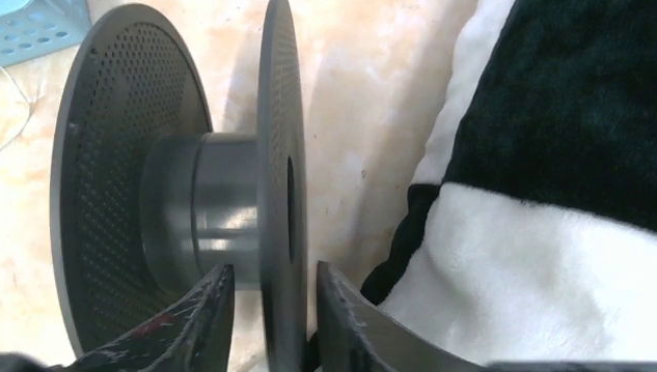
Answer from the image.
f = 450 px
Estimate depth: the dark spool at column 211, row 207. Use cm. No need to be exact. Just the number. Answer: 18
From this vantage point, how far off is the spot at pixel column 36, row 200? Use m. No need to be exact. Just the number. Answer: 0.33
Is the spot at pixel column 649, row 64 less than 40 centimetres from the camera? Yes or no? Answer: yes
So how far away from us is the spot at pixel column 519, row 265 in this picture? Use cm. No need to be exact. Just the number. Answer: 17
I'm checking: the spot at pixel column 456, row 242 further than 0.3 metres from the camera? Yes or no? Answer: no
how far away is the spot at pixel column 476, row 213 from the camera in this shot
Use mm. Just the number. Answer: 191
